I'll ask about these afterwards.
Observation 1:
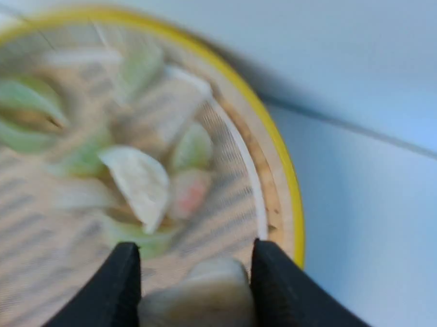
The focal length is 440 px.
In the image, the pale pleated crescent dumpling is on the left.
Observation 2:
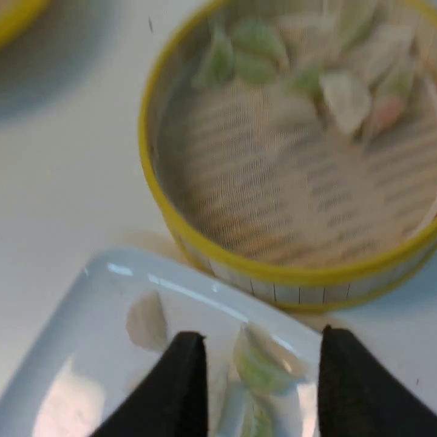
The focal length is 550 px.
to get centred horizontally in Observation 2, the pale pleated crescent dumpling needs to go left.
